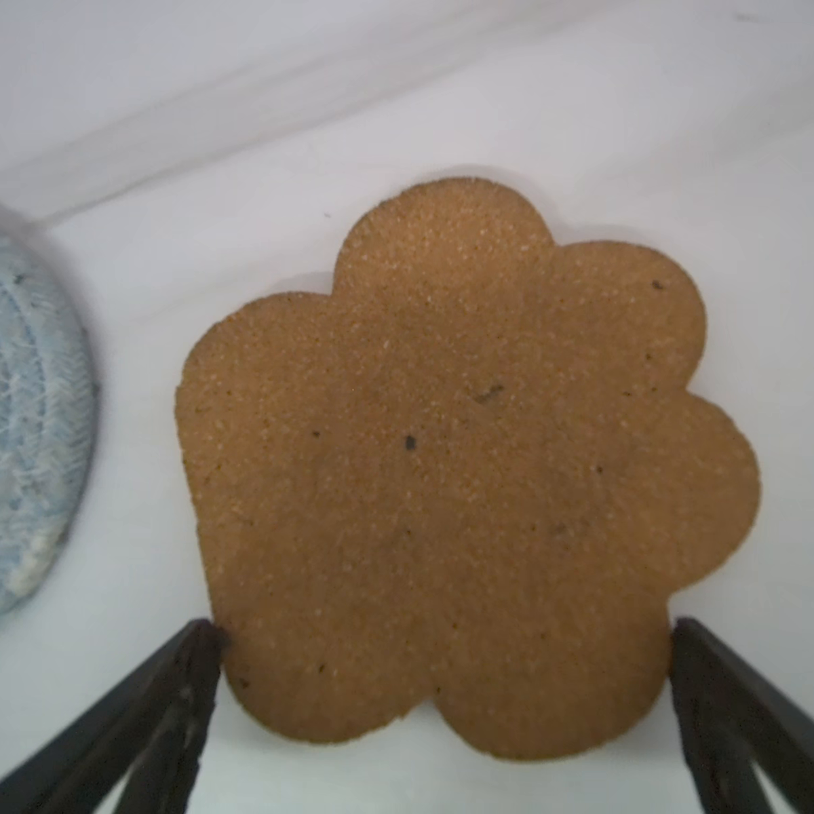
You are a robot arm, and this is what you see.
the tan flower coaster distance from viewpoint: 9.6 cm
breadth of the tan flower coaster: 11.5 cm
